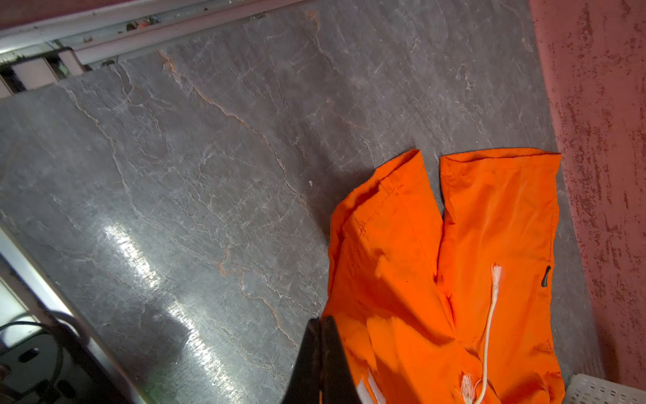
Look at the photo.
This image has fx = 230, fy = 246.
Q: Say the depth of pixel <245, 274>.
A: 8.9 in
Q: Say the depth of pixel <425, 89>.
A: 12.1 in
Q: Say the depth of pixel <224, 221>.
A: 8.5 in
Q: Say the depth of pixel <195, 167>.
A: 8.0 in
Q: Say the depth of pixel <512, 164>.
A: 14.7 in
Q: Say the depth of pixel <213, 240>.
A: 8.4 in
